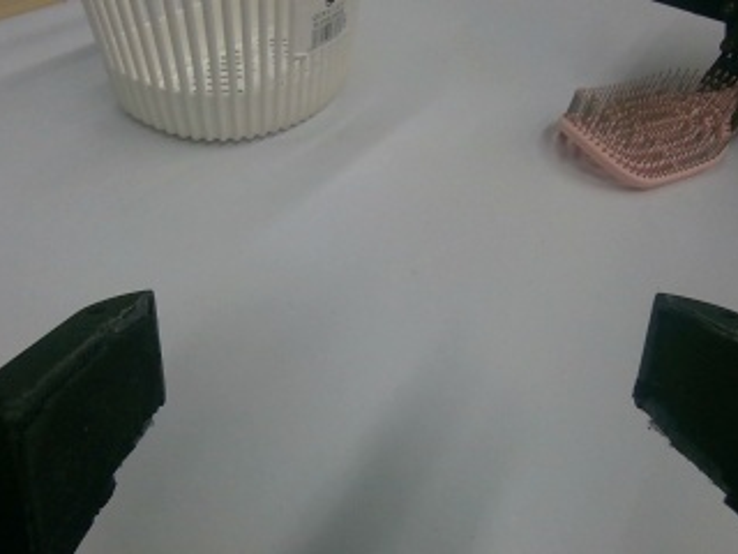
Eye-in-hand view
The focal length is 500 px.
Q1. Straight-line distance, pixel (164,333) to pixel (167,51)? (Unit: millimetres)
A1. roughly 131 mm

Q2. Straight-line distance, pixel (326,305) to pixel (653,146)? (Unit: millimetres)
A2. roughly 232 mm

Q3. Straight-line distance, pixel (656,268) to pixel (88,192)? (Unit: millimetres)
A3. roughly 284 mm

